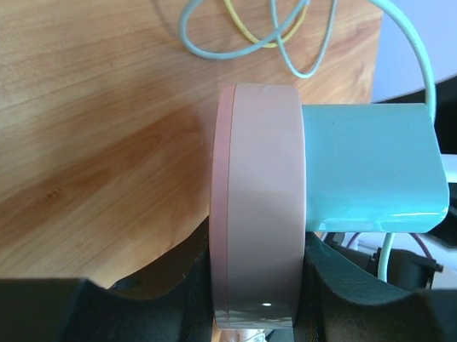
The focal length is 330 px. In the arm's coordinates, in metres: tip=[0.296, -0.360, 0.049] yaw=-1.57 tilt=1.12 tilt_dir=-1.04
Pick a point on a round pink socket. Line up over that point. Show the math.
Round pink socket: at (257, 186)
Going straight down, the gripper lands at: (179, 203)
Gap right in the picture ≈ -0.037 m (measured parallel to the ground, though from here the point appears right of the landing spot)
Gap up in the picture ≈ 0.038 m
Picture right, in the arm's axes = (cos(yaw), sin(yaw)) = (cos(-1.57), sin(-1.57)) = (0.001, -1.000)
Picture up, in the arm's axes = (-sin(yaw), cos(yaw)) = (1.000, 0.001)
Move = gap right * picture right + gap up * picture up = -0.037 * (0.001, -1.000) + 0.038 * (1.000, 0.001) = (0.038, 0.037) m
Target = tip + move = (0.296, -0.360) + (0.038, 0.037) = (0.334, -0.323) m
Distance to move = sqrt(0.038^2 + 0.037^2) = 0.053 m
Lined up to begin with (within 0.02 m)? 0.053 >= 0.02, so no
